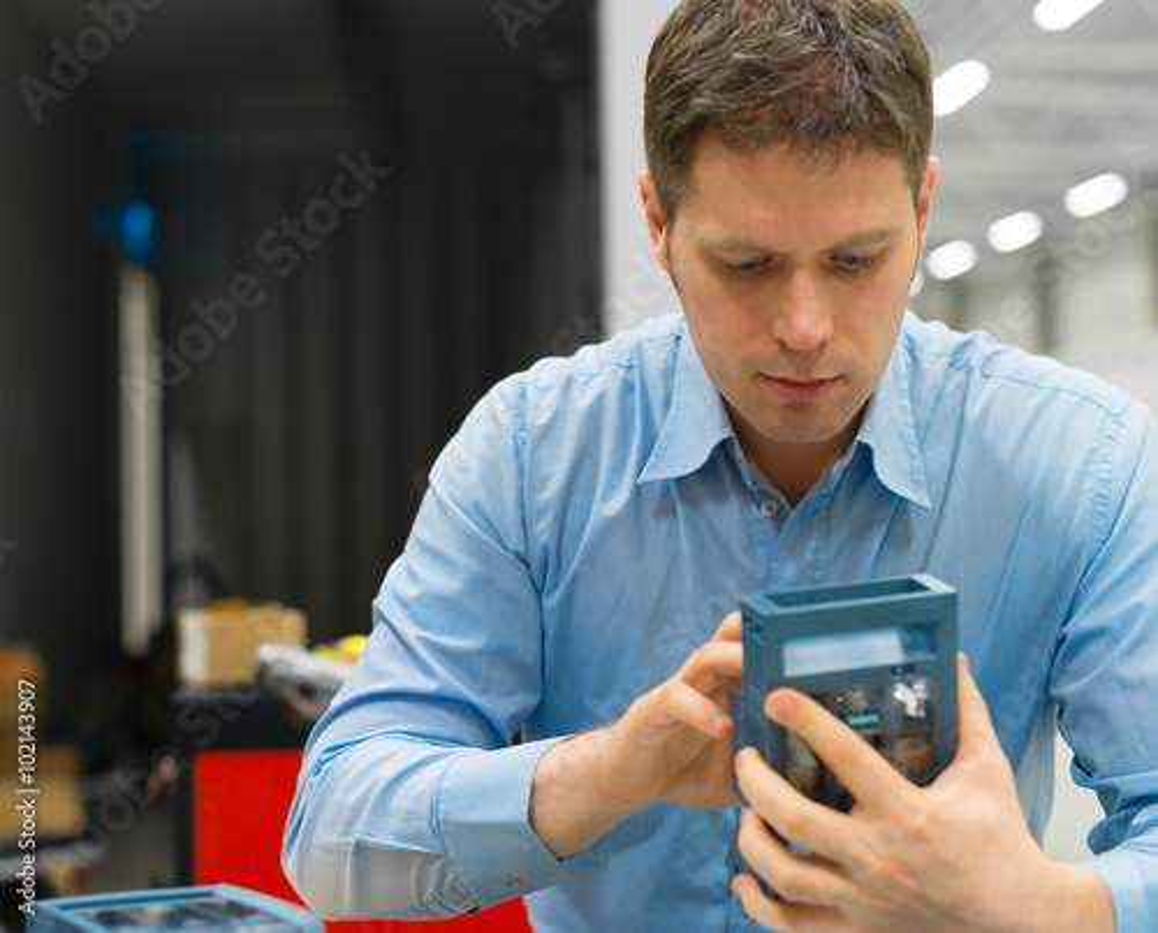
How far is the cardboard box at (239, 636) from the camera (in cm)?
282.6
